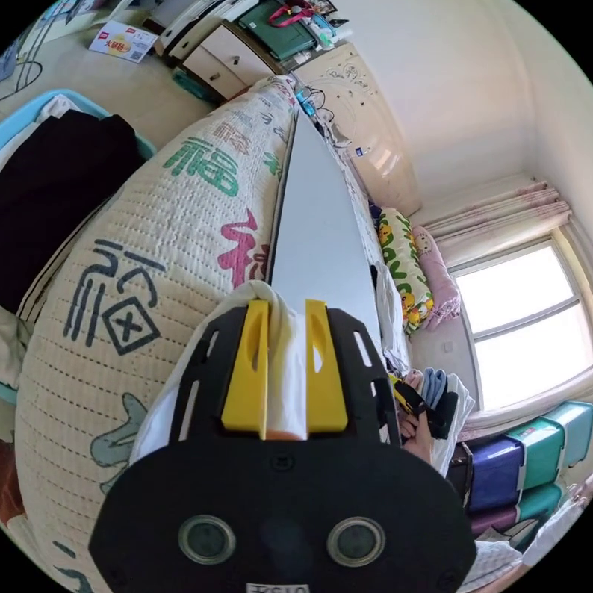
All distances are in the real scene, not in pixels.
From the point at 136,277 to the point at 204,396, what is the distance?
0.096 m

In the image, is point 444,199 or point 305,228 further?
point 444,199

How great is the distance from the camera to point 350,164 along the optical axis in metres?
1.641

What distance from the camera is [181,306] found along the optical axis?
0.420 ft

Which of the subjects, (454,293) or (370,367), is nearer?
(370,367)

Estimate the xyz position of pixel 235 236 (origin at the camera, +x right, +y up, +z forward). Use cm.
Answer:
(-6.0, 6.0, 19.8)

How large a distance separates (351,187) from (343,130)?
0.602 m

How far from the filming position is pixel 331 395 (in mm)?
69

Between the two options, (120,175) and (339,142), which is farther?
(339,142)

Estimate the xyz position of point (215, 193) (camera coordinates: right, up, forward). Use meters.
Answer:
(-0.083, 0.107, 0.190)

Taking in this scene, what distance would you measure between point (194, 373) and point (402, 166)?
239.5 cm

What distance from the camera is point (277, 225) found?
256 millimetres

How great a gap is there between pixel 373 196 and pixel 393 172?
0.326 meters

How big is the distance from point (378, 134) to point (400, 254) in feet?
3.736

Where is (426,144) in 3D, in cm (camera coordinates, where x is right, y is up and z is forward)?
(127.1, 146.0, 148.1)

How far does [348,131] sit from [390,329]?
1683mm

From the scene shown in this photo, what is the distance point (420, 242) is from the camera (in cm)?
154.3

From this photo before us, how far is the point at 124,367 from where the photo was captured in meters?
0.087

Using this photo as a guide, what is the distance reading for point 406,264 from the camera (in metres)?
1.352

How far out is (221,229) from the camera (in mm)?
183

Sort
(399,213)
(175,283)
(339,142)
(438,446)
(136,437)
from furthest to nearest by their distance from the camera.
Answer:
1. (399,213)
2. (339,142)
3. (438,446)
4. (175,283)
5. (136,437)

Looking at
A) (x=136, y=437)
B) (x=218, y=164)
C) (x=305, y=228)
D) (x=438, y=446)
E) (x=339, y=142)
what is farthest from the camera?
(x=339, y=142)

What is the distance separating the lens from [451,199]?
1.854 m
